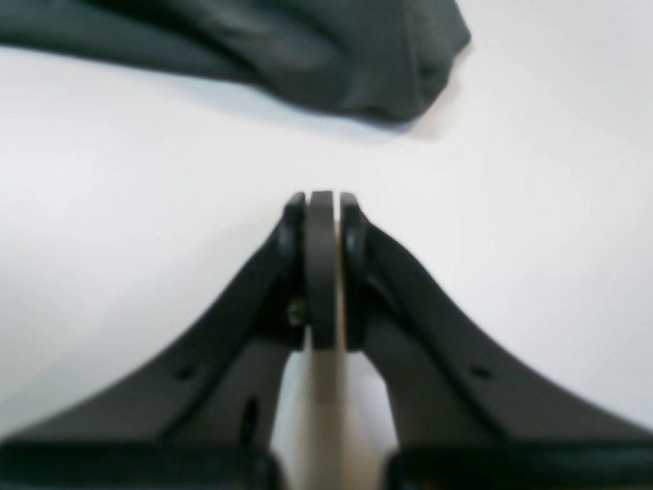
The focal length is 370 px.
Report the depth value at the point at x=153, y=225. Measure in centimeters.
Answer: About 12.7 cm.
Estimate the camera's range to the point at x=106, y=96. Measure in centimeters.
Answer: About 13.4 cm.
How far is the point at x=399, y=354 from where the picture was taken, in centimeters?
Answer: About 7.4 cm.
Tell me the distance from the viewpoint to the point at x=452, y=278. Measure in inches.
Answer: About 5.4 in.
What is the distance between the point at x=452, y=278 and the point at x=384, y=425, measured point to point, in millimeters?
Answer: About 56 mm.
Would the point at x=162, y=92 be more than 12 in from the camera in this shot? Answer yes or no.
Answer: No.
